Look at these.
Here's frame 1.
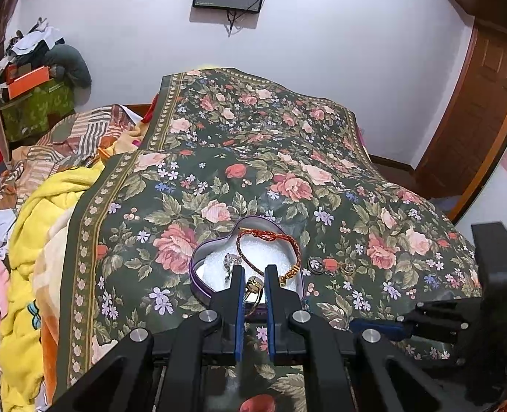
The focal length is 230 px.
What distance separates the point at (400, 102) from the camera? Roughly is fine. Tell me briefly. About 1525mm.
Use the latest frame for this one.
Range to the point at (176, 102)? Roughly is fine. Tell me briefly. That's 545mm.
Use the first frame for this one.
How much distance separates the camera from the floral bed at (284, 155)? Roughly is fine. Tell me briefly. About 357mm from the camera.
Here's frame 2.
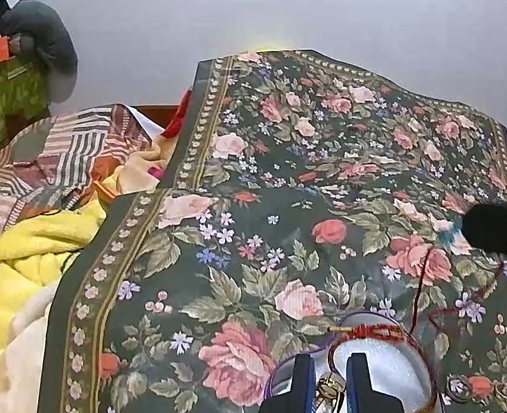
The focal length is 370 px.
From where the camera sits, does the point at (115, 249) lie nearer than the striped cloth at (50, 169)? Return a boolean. true
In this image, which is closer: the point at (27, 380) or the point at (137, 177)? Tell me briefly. The point at (27, 380).
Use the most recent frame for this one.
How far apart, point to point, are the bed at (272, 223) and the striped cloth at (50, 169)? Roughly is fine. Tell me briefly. Around 727mm.
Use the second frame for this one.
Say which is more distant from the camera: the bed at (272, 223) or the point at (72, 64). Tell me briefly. The point at (72, 64).
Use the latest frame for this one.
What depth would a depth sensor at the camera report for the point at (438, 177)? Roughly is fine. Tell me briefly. The depth is 630mm.
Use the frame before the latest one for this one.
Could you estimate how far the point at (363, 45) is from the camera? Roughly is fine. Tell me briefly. About 1185mm.
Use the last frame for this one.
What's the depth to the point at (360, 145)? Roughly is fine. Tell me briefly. 607mm from the camera.
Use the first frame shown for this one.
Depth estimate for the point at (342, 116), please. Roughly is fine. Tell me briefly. Estimated at 806mm.
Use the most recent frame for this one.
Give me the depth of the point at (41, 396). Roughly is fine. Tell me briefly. The camera is 204mm from the point at (41, 396).
